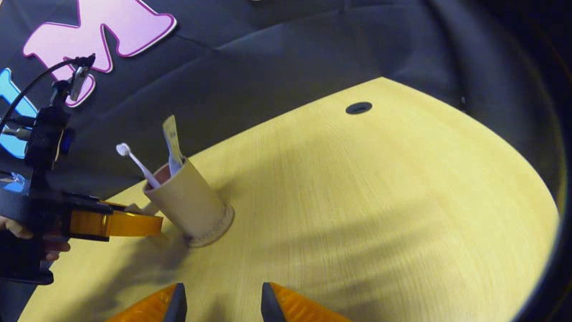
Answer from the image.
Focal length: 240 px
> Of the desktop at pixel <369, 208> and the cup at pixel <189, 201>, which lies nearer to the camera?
the desktop
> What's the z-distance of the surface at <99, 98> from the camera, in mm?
about 406 millimeters
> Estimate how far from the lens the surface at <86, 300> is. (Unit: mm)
about 227 millimeters
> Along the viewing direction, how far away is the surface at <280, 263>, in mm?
about 216 millimeters
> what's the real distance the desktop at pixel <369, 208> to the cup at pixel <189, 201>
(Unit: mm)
about 215 millimeters
